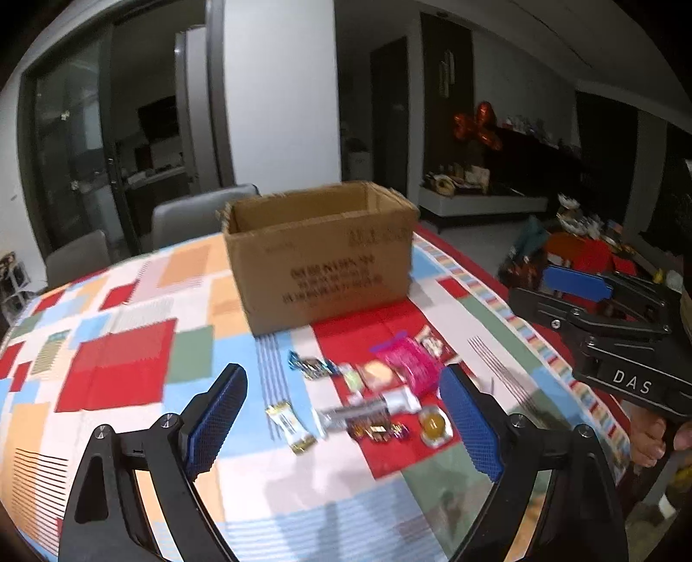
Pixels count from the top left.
Tell which is farther away: the spot at pixel 484,318 or the spot at pixel 245,151.

spot at pixel 245,151

Tell which is farther away: the spot at pixel 248,172 or the spot at pixel 403,127.

spot at pixel 403,127

Tell which is farther away: the spot at pixel 261,90 or the spot at pixel 510,186.

spot at pixel 510,186

Let me check the distance from the spot at pixel 447,151 to the spot at pixel 248,172. In meters, please. Leave out the unit.

2.0

What depth would a depth sensor at the camera report for the spot at pixel 447,151 in meters? Leave out the unit.

2.2

What's the spatial distance between the spot at pixel 245,151 and the spot at pixel 261,90 in meters? Leave out the unit.

0.3

Distance of the spot at pixel 510,186 relative to the spot at pixel 403,127 in meters? Leave out the unit.

1.5

